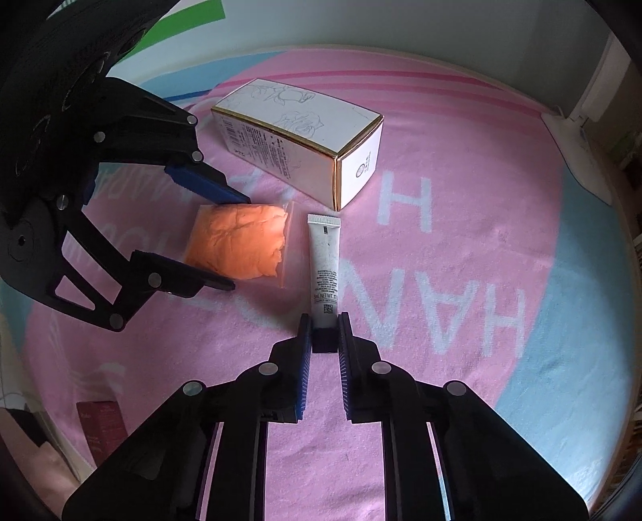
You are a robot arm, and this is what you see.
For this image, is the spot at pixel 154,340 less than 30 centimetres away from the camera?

yes

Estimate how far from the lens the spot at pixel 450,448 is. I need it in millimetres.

Close to 42 millimetres.

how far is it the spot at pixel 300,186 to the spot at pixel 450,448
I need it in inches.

About 5.9 inches, straight-line.

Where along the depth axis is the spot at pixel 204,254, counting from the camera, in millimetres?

Close to 126 millimetres.

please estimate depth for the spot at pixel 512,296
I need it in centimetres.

Its depth is about 12.4 centimetres.

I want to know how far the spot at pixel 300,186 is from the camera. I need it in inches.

The depth is 5.9 inches.

